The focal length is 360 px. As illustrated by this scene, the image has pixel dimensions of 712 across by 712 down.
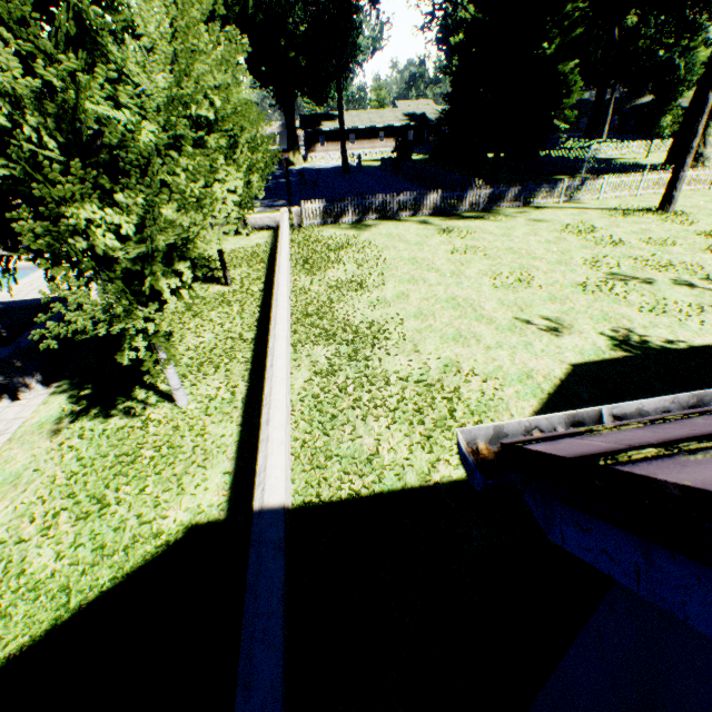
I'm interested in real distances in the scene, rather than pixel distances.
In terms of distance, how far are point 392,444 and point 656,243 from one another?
589 inches

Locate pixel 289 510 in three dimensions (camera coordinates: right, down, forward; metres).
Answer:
(-0.89, 2.08, 4.81)

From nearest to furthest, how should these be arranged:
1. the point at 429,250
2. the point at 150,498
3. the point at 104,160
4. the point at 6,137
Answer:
the point at 6,137, the point at 104,160, the point at 150,498, the point at 429,250

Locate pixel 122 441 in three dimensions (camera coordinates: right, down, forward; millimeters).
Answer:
(-4038, 1475, 6168)

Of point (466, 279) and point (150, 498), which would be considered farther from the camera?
point (466, 279)

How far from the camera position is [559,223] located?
17391 millimetres

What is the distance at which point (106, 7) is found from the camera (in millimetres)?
4172

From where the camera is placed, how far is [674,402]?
161cm

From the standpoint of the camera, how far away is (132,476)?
5578 millimetres

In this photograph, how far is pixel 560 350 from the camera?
799 cm

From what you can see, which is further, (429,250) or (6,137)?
(429,250)

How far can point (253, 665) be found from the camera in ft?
9.45

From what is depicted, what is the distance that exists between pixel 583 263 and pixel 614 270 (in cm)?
99

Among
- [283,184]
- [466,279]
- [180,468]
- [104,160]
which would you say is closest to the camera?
[104,160]

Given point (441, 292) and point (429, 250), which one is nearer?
point (441, 292)

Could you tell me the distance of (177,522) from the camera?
4922 mm

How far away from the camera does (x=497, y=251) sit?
14133mm

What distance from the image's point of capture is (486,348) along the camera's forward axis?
324 inches

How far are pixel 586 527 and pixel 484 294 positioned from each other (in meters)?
10.6

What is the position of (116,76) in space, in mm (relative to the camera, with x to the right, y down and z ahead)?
(-2347, -2739, 3484)

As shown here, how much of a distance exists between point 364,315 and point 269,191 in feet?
88.3

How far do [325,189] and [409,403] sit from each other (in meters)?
29.1

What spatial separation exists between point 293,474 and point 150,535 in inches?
78.7
